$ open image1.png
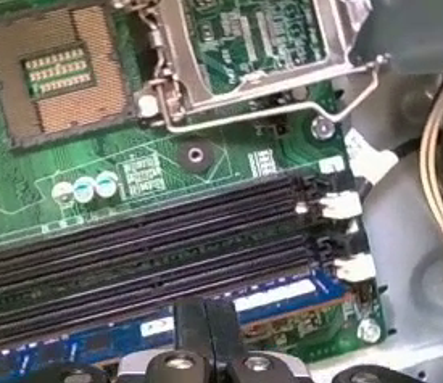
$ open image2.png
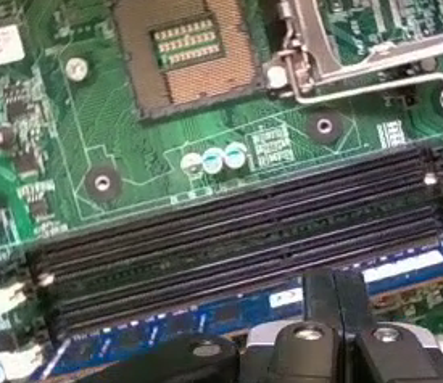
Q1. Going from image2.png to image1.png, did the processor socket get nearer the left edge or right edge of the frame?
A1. Left edge

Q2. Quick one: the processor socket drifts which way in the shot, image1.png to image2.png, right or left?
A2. Right

